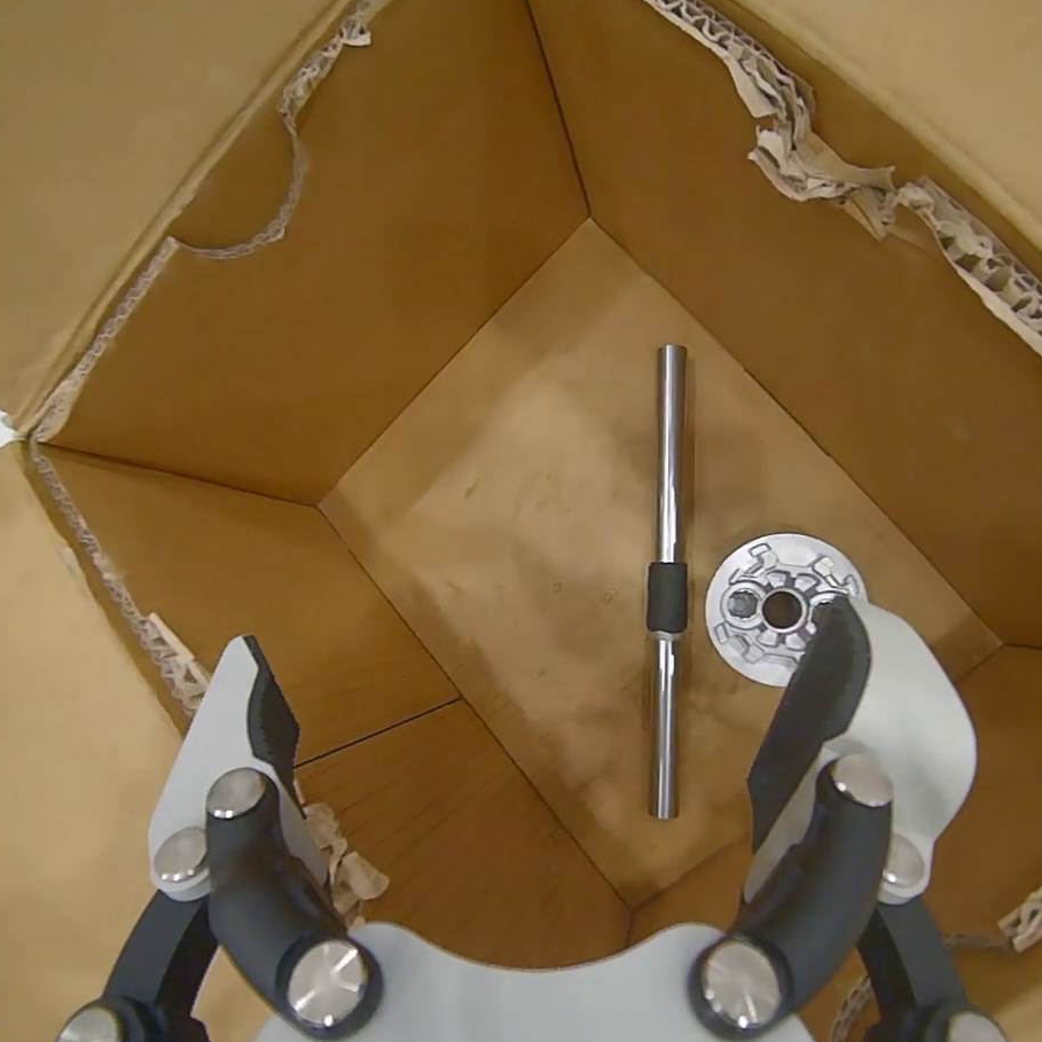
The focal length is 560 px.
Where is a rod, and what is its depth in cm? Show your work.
Pixel: (664, 572)
Endpoints: (667, 345), (667, 819)
Span in the image = 819 − 345 = 474 px
Physical span ≈ 22.4 cm
Distance from the camera = focal length × physical span / span in the image = 560 × 22.4 / 474 = 26.5 cm
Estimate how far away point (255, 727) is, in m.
0.096
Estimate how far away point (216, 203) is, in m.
0.160
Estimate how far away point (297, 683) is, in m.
0.214
